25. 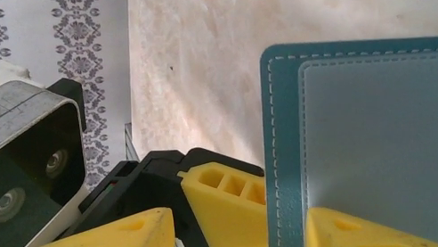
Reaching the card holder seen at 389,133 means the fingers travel 3.7 centimeters right, 2.6 centimeters up and 0.5 centimeters forward.
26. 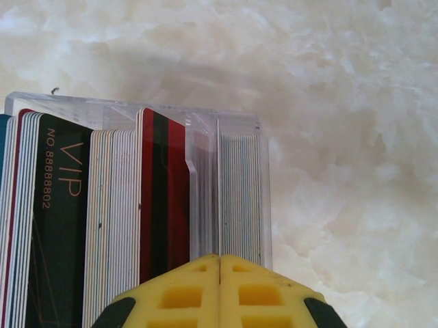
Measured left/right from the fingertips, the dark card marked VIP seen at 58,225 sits 5.2 centimeters left.
